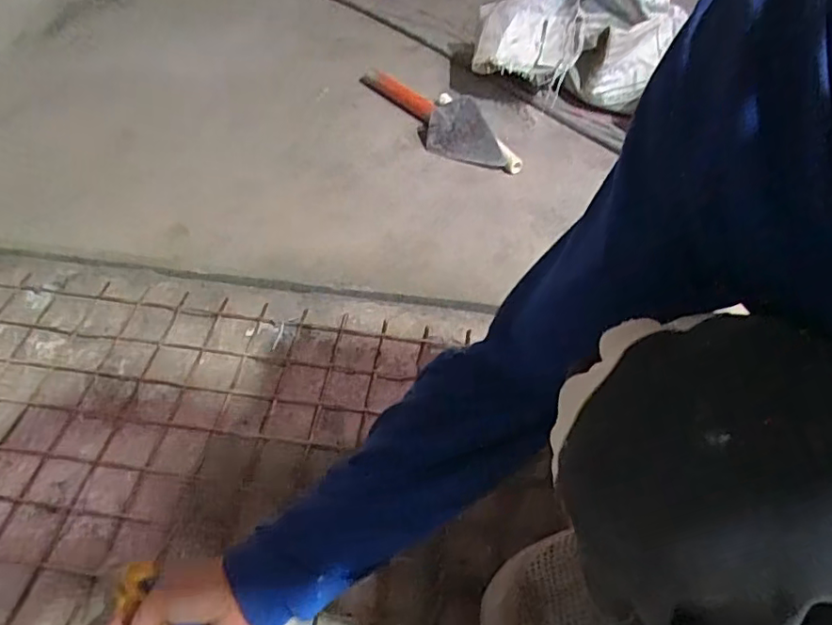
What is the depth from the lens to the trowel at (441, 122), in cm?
103.1
